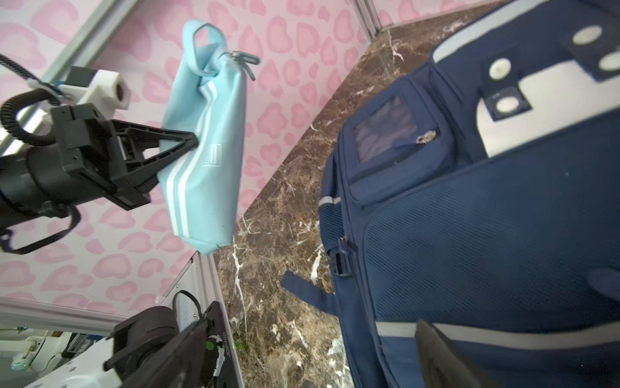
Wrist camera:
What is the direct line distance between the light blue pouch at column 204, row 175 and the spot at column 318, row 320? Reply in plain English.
My estimate is 22.6 cm.
